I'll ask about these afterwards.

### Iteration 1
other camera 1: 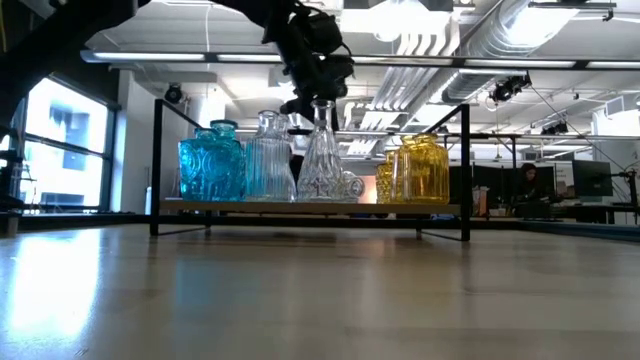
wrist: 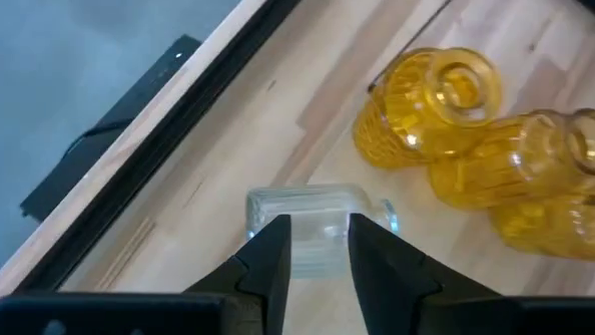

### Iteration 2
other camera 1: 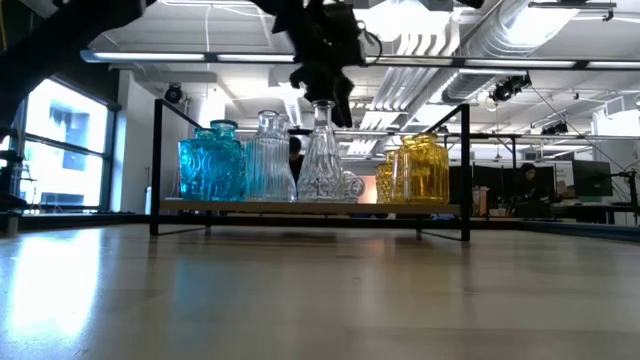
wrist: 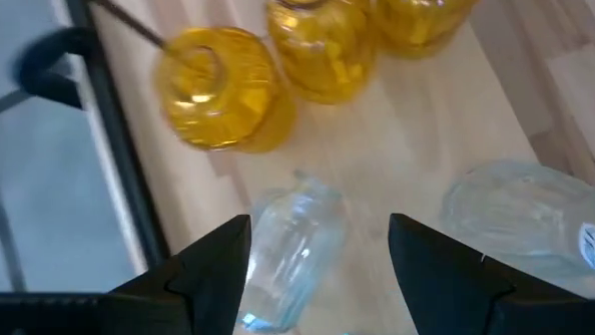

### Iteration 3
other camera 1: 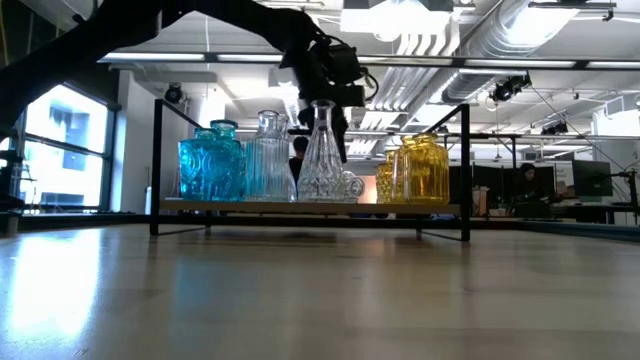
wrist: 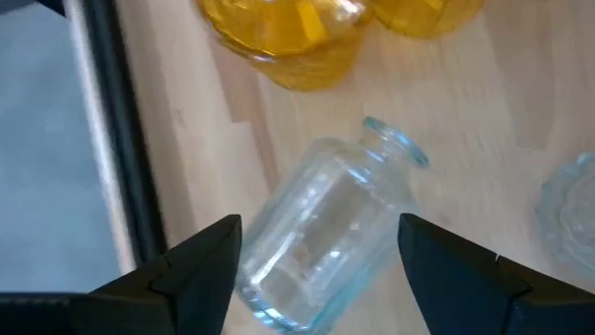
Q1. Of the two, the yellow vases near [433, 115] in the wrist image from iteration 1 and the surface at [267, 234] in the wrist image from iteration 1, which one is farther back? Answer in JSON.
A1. {"estimate": "yellow vases near [433, 115] in the wrist image from iteration 1"}

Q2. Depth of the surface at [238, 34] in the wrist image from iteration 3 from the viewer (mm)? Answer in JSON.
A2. {"estimate_mm": 113}

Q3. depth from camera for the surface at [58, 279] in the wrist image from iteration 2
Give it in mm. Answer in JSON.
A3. {"estimate_mm": 1342}

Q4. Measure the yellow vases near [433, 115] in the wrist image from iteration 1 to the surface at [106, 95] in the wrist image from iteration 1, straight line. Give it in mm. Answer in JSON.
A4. {"estimate_mm": 1202}

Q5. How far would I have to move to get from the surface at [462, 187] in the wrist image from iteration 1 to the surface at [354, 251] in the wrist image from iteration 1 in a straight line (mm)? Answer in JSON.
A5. {"estimate_mm": 167}

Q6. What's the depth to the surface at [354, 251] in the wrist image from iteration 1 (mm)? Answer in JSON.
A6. {"estimate_mm": 95}

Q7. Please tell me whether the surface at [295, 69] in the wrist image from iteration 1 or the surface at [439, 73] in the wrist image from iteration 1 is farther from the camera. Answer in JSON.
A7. {"estimate": "surface at [295, 69] in the wrist image from iteration 1"}

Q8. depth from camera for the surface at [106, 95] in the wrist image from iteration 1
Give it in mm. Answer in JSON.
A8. {"estimate_mm": 1106}

